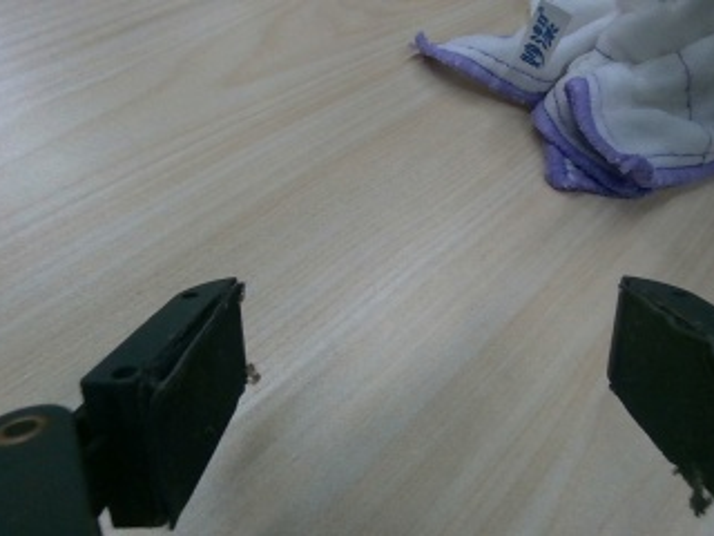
Looking at this photo, would you say the purple-edged white cloth near (634, 83) is nearer to the camera than pixel (273, 52)? Answer: Yes.
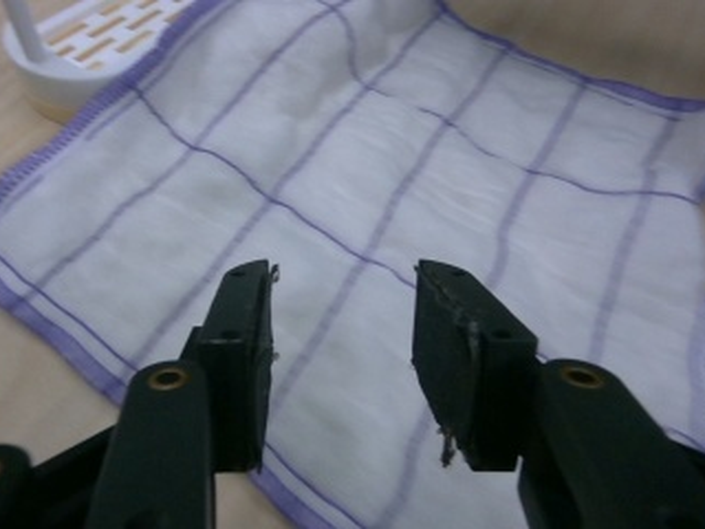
Looking at this photo, would you say the cloth near (413, 186) is nearer to the camera than pixel (106, 272)? Answer: No.
